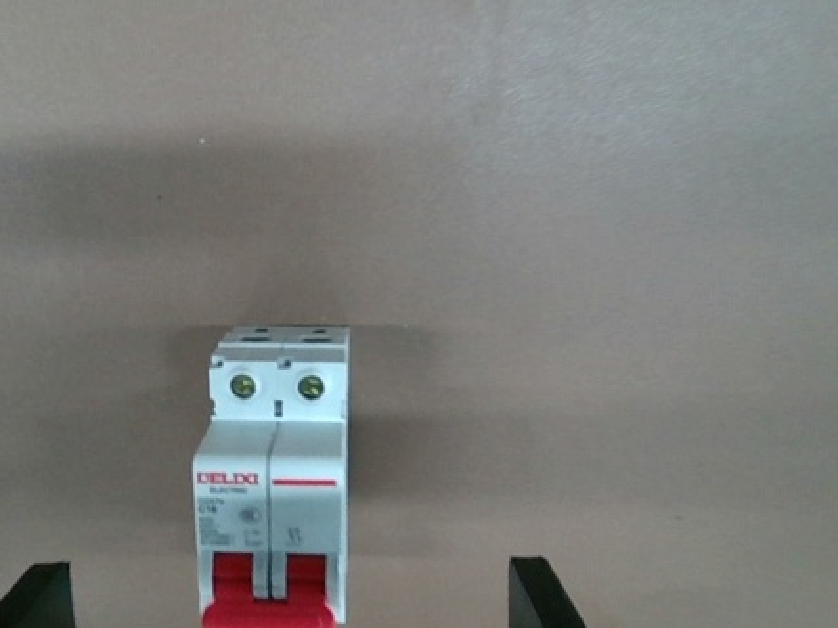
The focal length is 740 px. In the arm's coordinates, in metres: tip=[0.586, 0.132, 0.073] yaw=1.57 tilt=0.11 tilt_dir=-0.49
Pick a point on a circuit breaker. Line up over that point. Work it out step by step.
Circuit breaker: pixel (272, 483)
Where the gripper would land: (297, 535)
Offset right in the picture: about -0.006 m
Offset up in the picture: about 0.013 m
Picture right, in the arm's axes = (cos(yaw), sin(yaw)) = (cos(1.57), sin(1.57)) = (0.001, 1.000)
Picture up, in the arm's axes = (-sin(yaw), cos(yaw)) = (-1.000, 0.001)
Move = offset right * picture right + offset up * picture up = -0.006 * (0.001, 1.000) + 0.013 * (-1.000, 0.001) = (-0.013, -0.006) m
Target = tip + move = (0.586, 0.132) + (-0.013, -0.006) = (0.573, 0.126) m
Length of the move = sqrt((-0.013)^2 + (-0.006)^2) = 0.014 m
Lined up already (within 0.02 m)? 0.014 < 0.02, so yes
